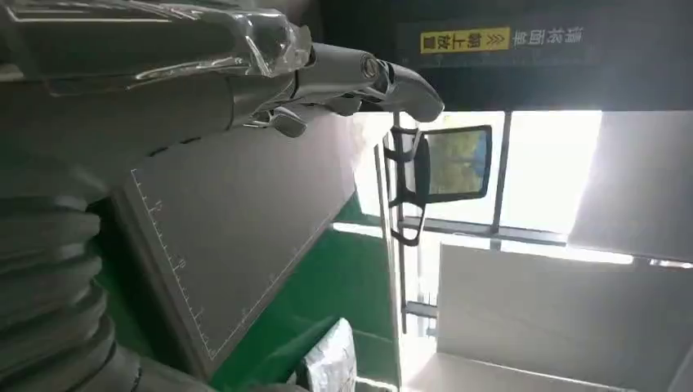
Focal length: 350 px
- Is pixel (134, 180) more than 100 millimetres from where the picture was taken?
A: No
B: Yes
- B: Yes
